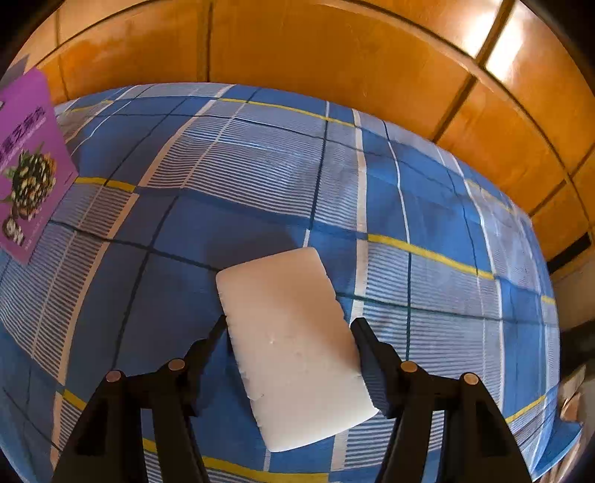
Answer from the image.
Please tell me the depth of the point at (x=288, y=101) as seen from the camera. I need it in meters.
The camera is 0.230 meters from the point at (x=288, y=101).
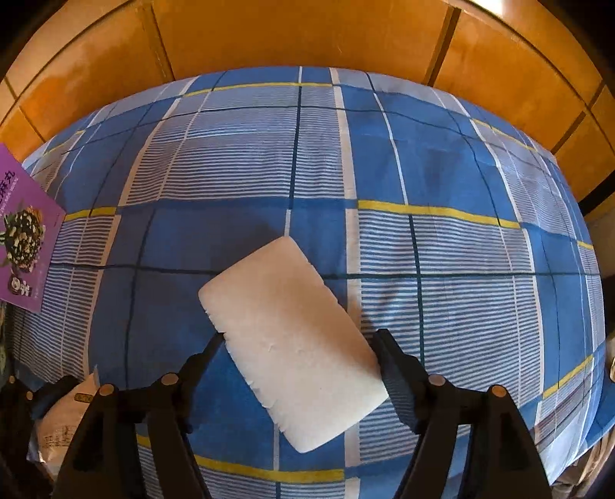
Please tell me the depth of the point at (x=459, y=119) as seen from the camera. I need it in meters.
The camera is 0.188 meters from the point at (x=459, y=119).
